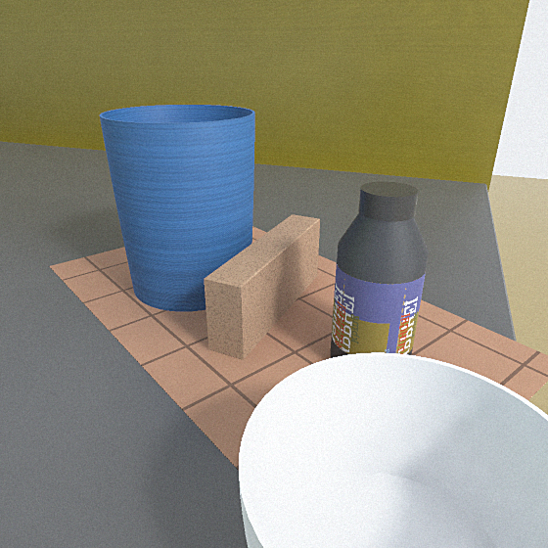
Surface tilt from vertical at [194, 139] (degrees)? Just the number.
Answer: 1
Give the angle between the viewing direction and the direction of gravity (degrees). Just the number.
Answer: 64
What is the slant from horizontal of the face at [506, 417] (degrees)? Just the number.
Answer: 87
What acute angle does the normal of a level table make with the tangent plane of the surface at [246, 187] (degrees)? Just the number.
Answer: 2
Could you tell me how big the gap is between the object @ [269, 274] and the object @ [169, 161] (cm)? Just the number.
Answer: 1.4
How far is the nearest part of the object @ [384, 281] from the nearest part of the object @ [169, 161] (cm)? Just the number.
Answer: 8.8
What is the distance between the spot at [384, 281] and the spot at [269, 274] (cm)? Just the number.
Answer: 8.3
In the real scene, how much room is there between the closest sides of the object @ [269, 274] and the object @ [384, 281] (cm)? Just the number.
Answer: 4.5
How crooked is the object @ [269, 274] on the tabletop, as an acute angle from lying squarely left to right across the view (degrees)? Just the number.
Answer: 65
